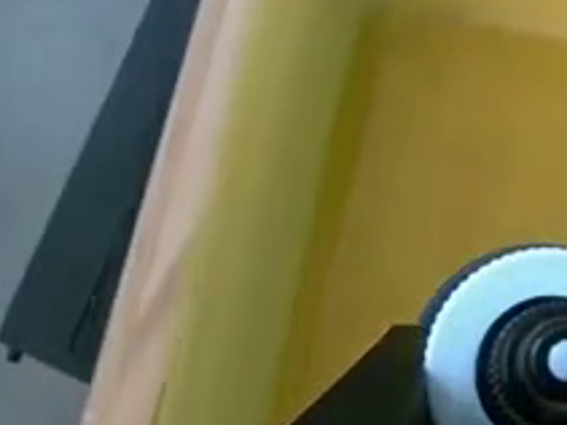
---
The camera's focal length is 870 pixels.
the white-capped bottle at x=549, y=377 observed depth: 3.4 inches.
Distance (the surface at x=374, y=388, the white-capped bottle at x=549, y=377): 0.7 inches.
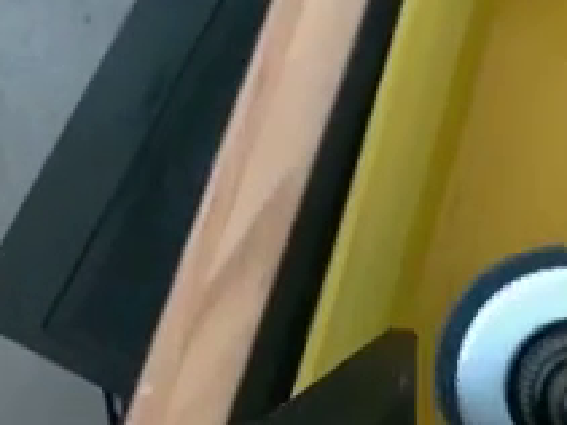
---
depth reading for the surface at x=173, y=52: 23.4 inches.
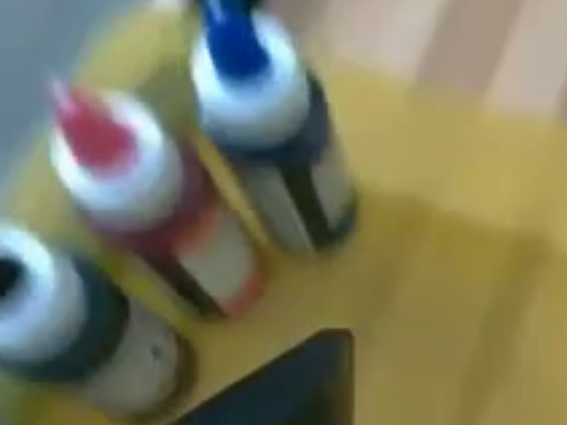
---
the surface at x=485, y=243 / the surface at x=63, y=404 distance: 5.9 inches.
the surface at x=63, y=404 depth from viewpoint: 12.1 inches.
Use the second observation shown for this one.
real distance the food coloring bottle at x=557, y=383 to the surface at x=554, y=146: 4.4 inches.
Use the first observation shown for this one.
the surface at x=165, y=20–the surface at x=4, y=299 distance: 26.0 inches.
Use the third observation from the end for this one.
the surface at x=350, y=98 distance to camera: 8.4 inches.
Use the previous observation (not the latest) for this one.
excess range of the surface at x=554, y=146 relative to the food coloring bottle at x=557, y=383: 4.0 inches.
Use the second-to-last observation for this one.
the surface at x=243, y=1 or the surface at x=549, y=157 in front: The surface at x=549, y=157.
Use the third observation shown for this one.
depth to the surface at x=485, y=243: 11.7 inches.
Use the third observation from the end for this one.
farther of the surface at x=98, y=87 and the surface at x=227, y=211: The surface at x=98, y=87.
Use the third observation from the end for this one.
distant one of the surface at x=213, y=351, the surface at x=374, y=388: The surface at x=213, y=351.
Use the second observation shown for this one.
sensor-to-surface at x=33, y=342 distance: 23.5 inches.
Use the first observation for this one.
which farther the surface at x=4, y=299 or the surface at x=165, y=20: The surface at x=4, y=299.
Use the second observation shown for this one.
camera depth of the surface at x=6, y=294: 23.7 inches.
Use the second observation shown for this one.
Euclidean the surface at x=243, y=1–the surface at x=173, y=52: 2.2 inches.
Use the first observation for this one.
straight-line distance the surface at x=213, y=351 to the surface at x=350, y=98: 3.0 inches.
